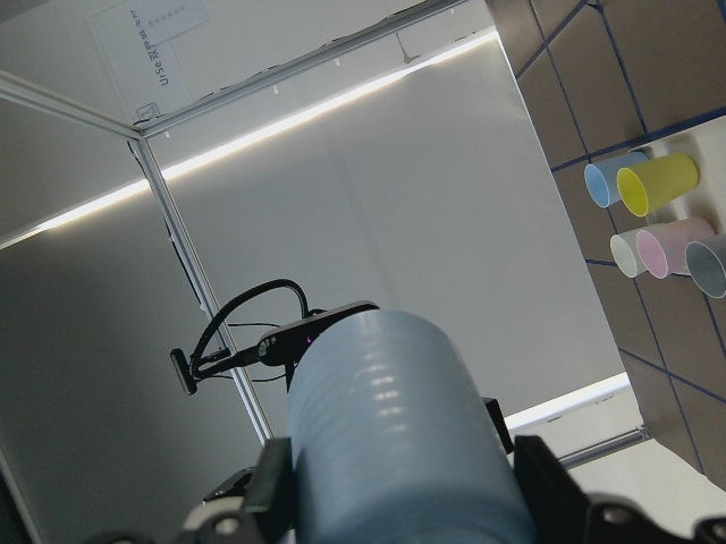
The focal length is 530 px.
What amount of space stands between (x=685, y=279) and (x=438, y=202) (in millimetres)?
1600

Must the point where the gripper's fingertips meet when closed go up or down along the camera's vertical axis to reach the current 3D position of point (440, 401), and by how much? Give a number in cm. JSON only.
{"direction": "up", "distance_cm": 2.1}

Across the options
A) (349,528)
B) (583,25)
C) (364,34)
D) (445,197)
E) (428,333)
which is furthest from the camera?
(445,197)

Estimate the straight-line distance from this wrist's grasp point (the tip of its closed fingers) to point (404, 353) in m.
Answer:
0.033

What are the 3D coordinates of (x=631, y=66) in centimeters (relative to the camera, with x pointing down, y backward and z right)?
(-30.8, -78.6, 39.7)

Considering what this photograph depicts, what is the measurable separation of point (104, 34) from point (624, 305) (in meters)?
2.460

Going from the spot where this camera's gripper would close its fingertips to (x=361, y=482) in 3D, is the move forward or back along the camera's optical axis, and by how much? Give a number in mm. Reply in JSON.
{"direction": "back", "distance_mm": 35}

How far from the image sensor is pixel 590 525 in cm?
10.7

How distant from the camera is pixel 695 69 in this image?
0.651 metres

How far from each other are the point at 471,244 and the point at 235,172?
1142 mm

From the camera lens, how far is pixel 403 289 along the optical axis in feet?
8.113

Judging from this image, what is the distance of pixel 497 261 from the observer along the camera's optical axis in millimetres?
2441

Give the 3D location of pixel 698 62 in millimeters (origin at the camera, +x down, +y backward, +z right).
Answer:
(-257, -644, 409)

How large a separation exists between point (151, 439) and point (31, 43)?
1952mm

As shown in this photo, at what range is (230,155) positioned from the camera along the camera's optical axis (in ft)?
8.016

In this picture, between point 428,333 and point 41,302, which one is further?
point 41,302

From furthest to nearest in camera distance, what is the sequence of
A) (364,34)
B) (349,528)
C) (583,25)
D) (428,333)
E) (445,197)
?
1. (445,197)
2. (364,34)
3. (583,25)
4. (428,333)
5. (349,528)

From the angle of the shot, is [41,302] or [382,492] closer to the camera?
[382,492]

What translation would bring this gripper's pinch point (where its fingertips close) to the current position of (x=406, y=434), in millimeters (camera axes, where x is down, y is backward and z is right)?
(-16, 26, -1)

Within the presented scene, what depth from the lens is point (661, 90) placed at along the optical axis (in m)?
0.736

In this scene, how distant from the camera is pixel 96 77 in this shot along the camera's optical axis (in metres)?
2.438

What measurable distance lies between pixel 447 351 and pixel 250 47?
2513mm

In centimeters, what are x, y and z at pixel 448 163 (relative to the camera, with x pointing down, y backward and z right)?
(-49.4, -240.3, 37.9)

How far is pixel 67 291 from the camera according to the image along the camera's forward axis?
8.241 feet

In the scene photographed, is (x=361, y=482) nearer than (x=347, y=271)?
Yes

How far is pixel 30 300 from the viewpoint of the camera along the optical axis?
2.525m

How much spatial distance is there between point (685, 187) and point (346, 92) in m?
1.872
